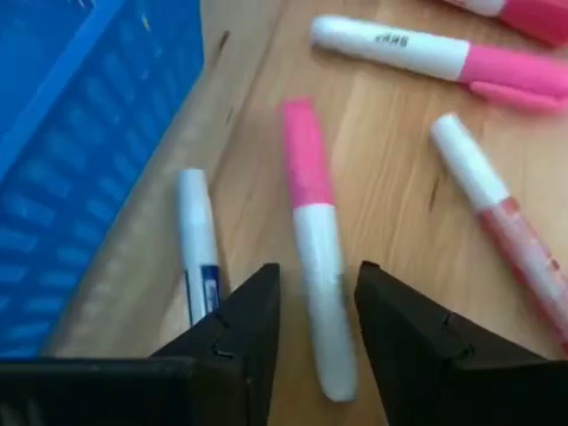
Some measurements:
Is the pink-and-white marker at (311, 224) nearer to the camera than point (221, 347), or the other way round? -> Point (221, 347) is closest.
So how far away from us is the white-and-blue marker at (196, 241) in this picture? Measure in millimeters. -> It's roughly 105 millimetres from the lens.
distance camera point (358, 107)
Measure in millimeters. -> Point (358, 107) sits about 119 millimetres away.
Is the distance from the camera to point (236, 30) smaller than the distance from the camera to point (310, 247)? -> nope
More than 41 millimetres between the camera and point (548, 283)? -> yep
The pink-and-white marker at (311, 224) to the white-and-blue marker at (196, 241), how far? Measure in millimeters. -> Around 32 millimetres, point to point.
